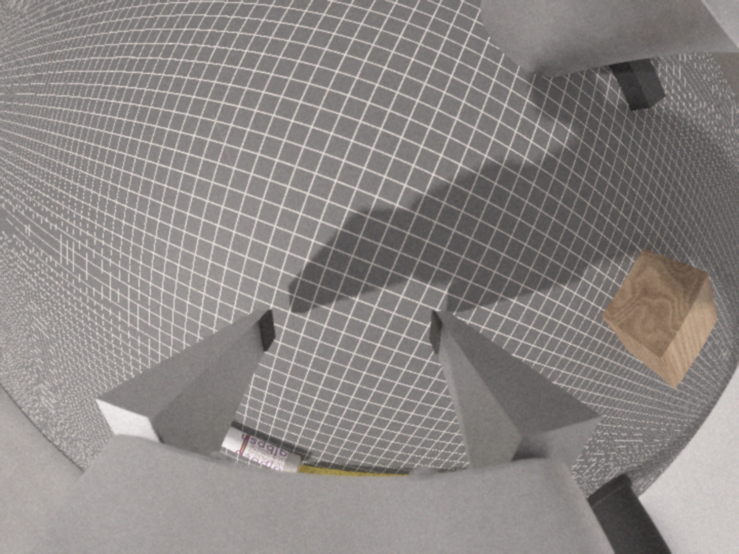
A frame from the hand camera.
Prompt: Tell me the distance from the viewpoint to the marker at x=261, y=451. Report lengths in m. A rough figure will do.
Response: Its depth is about 0.16 m.

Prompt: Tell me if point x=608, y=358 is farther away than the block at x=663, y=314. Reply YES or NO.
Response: YES

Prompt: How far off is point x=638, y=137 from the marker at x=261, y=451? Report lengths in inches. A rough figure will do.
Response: Just about 13 in.

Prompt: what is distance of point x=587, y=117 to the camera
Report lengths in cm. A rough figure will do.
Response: It's about 11 cm away.

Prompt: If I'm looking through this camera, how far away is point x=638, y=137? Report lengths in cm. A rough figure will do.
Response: Approximately 11 cm.

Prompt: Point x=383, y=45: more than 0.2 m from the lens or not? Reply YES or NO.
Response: NO

